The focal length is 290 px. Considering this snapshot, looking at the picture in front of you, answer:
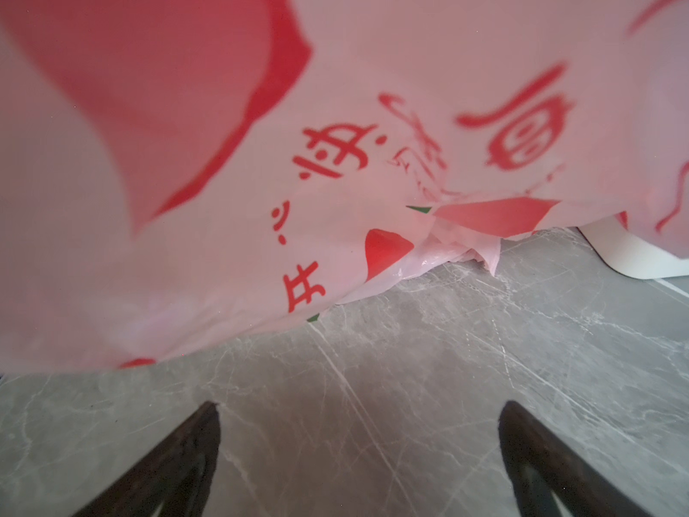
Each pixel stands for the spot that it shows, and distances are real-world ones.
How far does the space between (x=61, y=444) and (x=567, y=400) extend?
0.28 meters

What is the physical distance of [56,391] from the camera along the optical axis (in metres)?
0.19

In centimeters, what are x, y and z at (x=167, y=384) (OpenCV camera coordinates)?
(-10.7, 7.2, 18.4)

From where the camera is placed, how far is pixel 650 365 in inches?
6.22

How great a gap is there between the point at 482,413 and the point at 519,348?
4.6 cm

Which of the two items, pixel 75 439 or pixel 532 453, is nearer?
pixel 532 453

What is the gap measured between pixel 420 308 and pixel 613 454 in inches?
4.54

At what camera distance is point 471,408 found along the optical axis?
0.15m

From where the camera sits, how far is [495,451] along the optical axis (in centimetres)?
14.2

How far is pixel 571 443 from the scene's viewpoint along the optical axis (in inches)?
5.53

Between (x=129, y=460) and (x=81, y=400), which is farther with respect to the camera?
(x=81, y=400)

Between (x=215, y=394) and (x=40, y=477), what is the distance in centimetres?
8.9

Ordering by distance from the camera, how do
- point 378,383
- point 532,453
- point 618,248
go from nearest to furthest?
point 532,453, point 378,383, point 618,248

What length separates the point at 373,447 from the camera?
15.0cm

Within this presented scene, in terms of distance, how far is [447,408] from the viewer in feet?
0.51

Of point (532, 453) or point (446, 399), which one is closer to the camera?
point (532, 453)

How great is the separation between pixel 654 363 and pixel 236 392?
24.4 centimetres

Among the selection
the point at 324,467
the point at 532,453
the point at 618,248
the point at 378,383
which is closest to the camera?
the point at 532,453

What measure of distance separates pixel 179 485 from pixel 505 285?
0.666 feet

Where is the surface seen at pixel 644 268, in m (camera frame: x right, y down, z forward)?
(0.202, 0.006, 0.183)

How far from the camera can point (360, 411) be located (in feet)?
0.53

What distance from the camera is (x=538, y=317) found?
183 mm

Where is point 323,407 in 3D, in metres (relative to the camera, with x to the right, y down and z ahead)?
(-0.011, 0.078, 0.165)
